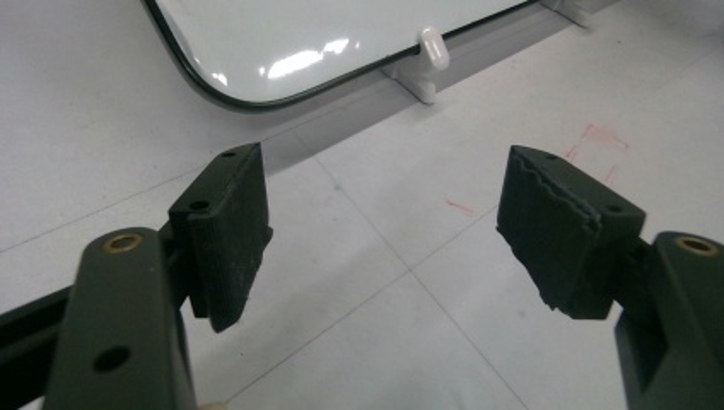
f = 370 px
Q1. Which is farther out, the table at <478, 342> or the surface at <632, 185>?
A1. the surface at <632, 185>

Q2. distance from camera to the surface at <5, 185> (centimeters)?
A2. 15.2 cm

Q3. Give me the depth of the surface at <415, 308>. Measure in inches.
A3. 5.6 in

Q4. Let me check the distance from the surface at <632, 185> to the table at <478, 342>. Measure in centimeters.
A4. 13.1 cm

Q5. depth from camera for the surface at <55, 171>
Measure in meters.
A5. 0.159 m

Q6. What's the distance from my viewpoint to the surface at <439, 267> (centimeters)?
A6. 15.5 cm

